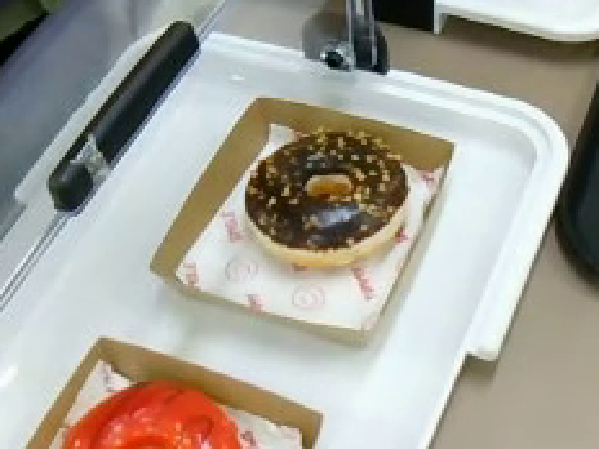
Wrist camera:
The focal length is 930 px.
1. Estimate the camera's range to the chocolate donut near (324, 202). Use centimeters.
52.9 centimeters
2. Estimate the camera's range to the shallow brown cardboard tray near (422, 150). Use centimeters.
55.6 centimeters
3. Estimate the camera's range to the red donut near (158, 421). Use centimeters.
44.3 centimeters
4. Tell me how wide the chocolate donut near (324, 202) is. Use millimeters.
92 millimeters
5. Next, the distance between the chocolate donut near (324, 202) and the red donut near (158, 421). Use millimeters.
163 millimeters
